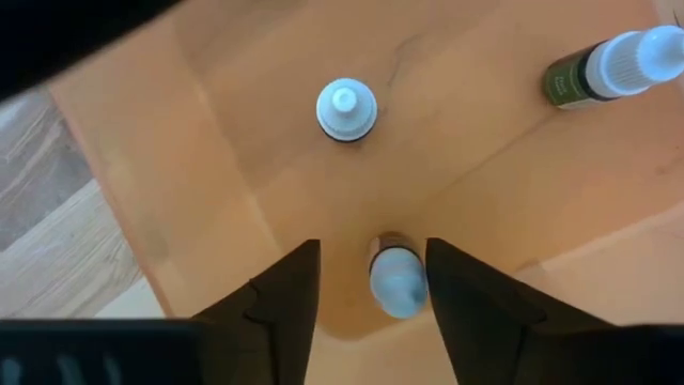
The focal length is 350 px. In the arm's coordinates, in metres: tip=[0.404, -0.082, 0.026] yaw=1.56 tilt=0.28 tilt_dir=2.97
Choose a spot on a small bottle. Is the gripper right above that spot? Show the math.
Small bottle: pixel (633, 62)
Spot straight below the gripper: (373, 251)
Error right in the picture ≈ 0.073 m
Error up in the picture ≈ 0.058 m
Picture right, in the arm's axes = (cos(yaw), sin(yaw)) = (cos(1.56), sin(1.56)) = (0.011, 1.000)
Picture up, in the arm's axes = (-sin(yaw), cos(yaw)) = (-1.000, 0.011)
Move = error right × picture right + error up × picture up = 0.073 × (0.011, 1.000) + 0.058 × (-1.000, 0.011) = (-0.057, 0.074) m
New position = tip + move = (0.404, -0.082) + (-0.057, 0.074) = (0.347, -0.008) m
Distance to move = √((-0.057)² + 0.074²) = 0.093 m
Lined up (within 0.02 m)? 0.093 ≥ 0.02, so no
